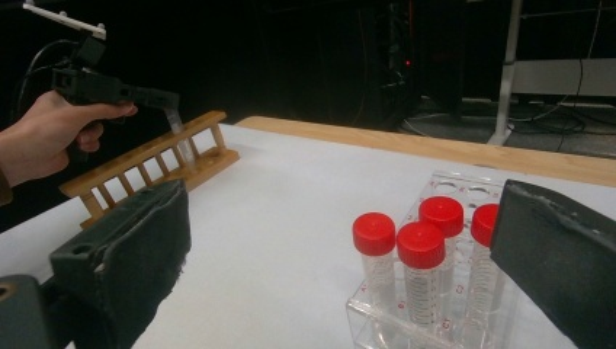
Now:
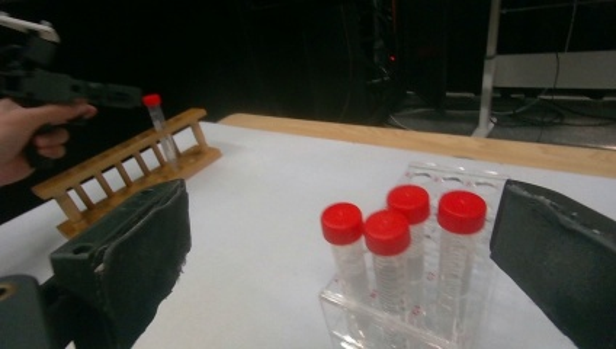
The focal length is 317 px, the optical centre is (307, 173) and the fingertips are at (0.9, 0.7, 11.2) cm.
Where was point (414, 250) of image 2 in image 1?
[445, 263]
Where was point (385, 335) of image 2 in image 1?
[412, 346]
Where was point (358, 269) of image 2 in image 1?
[386, 279]
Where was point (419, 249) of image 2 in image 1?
[450, 261]
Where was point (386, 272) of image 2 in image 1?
[417, 283]
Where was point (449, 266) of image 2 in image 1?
[479, 280]
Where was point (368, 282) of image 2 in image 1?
[396, 293]
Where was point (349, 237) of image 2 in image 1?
[381, 248]
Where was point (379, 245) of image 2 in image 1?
[413, 257]
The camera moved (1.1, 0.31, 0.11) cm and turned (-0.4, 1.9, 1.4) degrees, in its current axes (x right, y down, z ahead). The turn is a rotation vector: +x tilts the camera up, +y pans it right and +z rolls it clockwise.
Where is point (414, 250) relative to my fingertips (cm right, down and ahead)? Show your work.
Same point in image 1: (445, 263)
Lens distortion: small
With the camera's turn undone = (445, 263) rotated by (0.4, -1.9, -1.4) degrees = (435, 256)
Shift in x = 435 - 414 = 21 px
Pixels from centre = 435 - 307 = 128 px
Depth = (focal length * move right - pixels from centre * move ahead) / shift = (317 * 1.1 - 128 * 0.11) / 21 = (348.7 - 14.08) / 21 = 334.62 / 21 = 15.9 cm
Right of the camera = (x - centre x) * depth / focal length = (414 - 307) * 15.9 / 317 = 5.4 cm
Down from the camera = (y - centre y) * depth / focal length = (250 - 173) * 15.9 / 317 = 3.9 cm
Offset = (right, down, depth) - fingertips = (5.4, 3.9, 15.9) - (0.9, 0.7, 11.2) = (4.5, 3.2, 4.7) cm
If I closed now, would that point be between the fingertips? no
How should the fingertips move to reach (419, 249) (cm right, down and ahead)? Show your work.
Same point in image 1: (450, 261)
Lens distortion: small
With the camera's turn undone = (450, 261) rotated by (0.4, -1.9, -1.4) degrees = (439, 254)
Shift in x = 439 - 419 = 20 px
Pixels from centre = 439 - 307 = 132 px
Depth = (focal length * move right - pixels from centre * move ahead) / shift = (317 * 1.1 - 132 * 0.11) / 20 = (348.7 - 14.52) / 20 = 334.18 / 20 = 16.7 cm
Right of the camera = (x - centre x) * depth / focal length = (419 - 307) * 16.7 / 317 = 5.9 cm
Down from the camera = (y - centre y) * depth / focal length = (249 - 173) * 16.7 / 317 = 4.0 cm
Offset = (right, down, depth) - fingertips = (5.9, 4.0, 16.7) - (0.9, 0.7, 11.2) = (5.0, 3.3, 5.5) cm
If I closed now, would that point be between the fingertips? no
